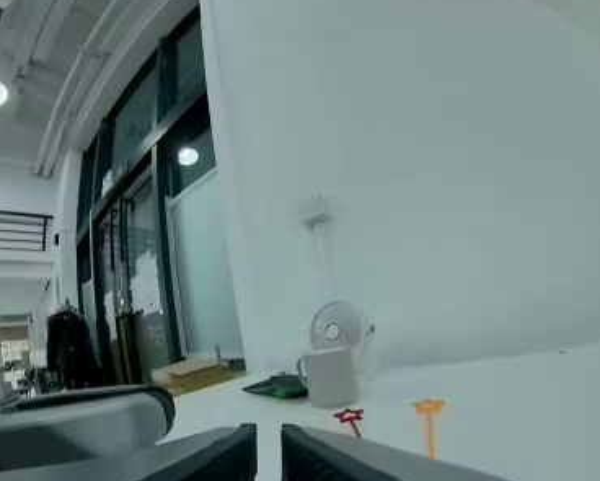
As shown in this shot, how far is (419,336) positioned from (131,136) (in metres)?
3.542

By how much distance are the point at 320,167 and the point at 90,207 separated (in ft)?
12.496

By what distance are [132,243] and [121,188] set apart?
26.99 inches

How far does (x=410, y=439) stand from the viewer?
8.00 inches

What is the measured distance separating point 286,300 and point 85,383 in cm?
295.8

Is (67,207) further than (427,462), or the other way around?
(67,207)

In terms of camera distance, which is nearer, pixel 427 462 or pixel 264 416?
pixel 427 462

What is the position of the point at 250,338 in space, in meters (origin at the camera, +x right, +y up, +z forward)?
(-0.176, -0.350, 0.825)

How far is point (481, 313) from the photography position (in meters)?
0.536

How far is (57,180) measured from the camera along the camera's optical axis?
373.6cm

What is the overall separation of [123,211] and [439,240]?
269.1 cm

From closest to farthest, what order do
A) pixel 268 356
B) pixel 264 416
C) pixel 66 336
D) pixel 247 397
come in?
pixel 264 416, pixel 247 397, pixel 268 356, pixel 66 336

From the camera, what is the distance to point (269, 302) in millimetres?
838

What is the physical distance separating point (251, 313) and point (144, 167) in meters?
2.074

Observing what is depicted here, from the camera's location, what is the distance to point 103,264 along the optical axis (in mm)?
2430

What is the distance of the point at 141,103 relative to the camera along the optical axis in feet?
8.874

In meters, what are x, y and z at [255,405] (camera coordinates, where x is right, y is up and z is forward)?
(-0.080, -0.314, 0.396)

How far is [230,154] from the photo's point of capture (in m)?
1.046

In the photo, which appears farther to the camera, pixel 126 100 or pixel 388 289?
pixel 126 100

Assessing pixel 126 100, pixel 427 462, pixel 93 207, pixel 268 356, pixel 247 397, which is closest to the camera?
pixel 427 462

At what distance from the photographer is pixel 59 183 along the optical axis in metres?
3.435

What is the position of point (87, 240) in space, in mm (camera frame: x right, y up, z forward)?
(-3042, 167, 2845)

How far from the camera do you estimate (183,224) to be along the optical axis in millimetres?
1723
